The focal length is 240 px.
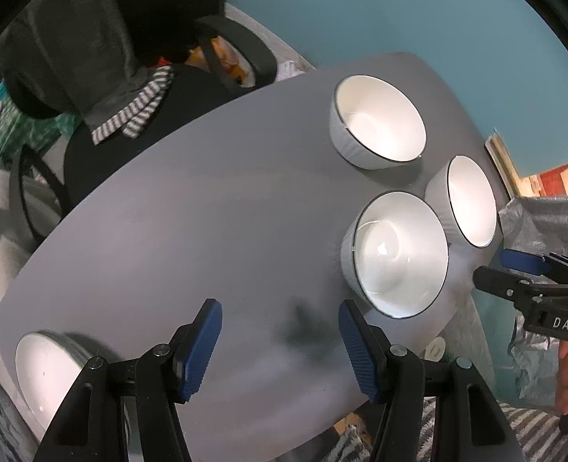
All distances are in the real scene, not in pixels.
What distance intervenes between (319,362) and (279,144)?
0.759 feet

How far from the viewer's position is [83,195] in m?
0.389

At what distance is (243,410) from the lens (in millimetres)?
191

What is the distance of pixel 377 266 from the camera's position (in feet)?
0.769

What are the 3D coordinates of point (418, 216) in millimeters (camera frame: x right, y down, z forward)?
(135, -16, 210)

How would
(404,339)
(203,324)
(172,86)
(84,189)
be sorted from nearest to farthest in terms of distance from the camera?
(203,324), (404,339), (84,189), (172,86)

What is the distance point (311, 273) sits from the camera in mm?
225

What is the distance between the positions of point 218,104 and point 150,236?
39.9 centimetres

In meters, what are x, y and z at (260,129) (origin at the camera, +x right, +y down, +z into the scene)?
(-0.025, -0.111, 0.240)

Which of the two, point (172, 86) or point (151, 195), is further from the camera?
point (172, 86)

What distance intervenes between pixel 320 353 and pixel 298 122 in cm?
24.9

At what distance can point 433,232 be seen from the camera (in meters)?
0.204

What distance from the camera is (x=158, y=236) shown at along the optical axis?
20.7 centimetres

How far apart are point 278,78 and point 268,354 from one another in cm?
70.7

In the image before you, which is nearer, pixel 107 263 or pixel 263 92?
pixel 107 263

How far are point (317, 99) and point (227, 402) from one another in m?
0.358

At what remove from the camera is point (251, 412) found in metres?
0.192

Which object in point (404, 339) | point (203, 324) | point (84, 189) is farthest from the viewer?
point (84, 189)

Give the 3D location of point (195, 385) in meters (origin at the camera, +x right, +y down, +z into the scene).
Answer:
(-0.031, 0.054, 0.066)

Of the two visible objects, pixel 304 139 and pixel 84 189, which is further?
pixel 84 189

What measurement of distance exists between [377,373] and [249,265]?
16.7 cm

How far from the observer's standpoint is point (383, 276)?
234 mm

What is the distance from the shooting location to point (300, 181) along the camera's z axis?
238mm
